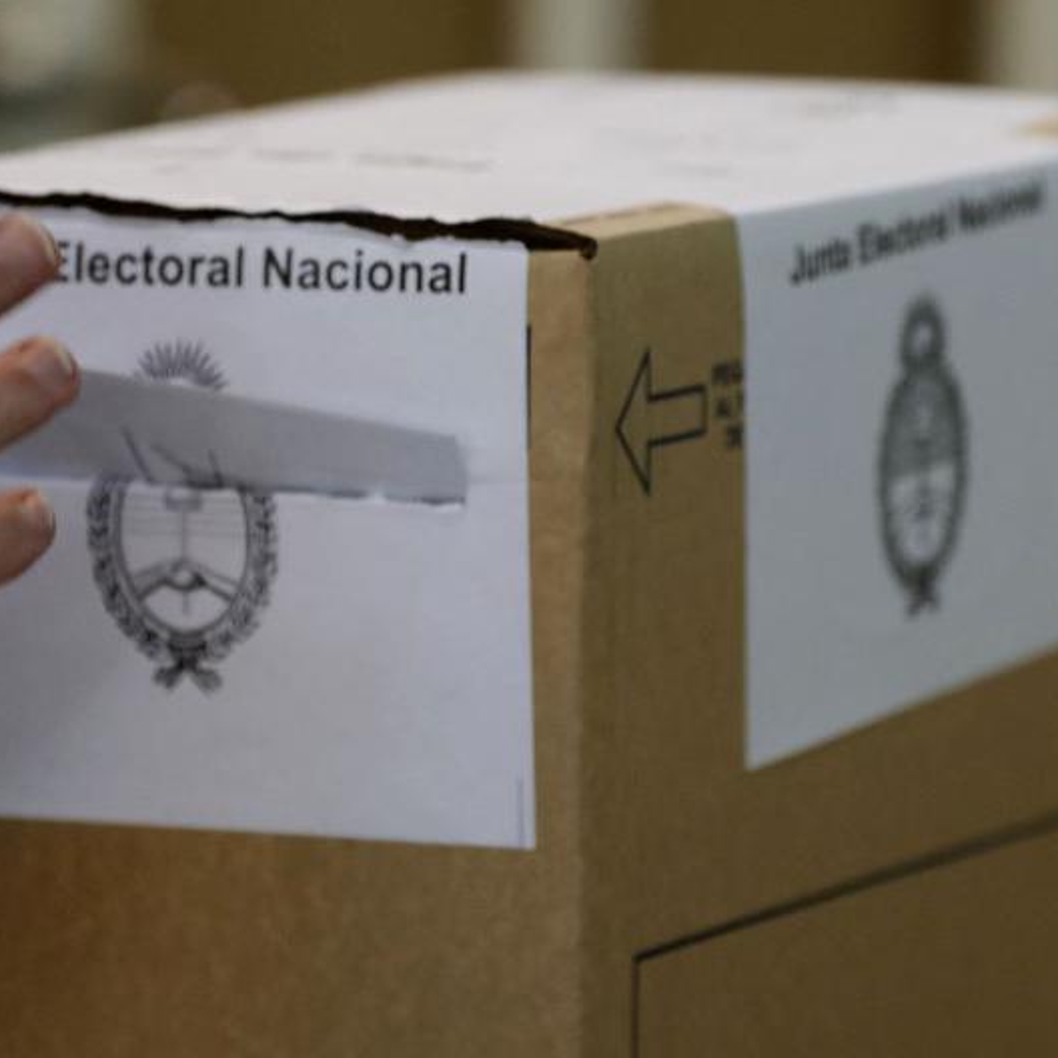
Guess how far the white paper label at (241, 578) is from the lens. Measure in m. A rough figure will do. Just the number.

1.06

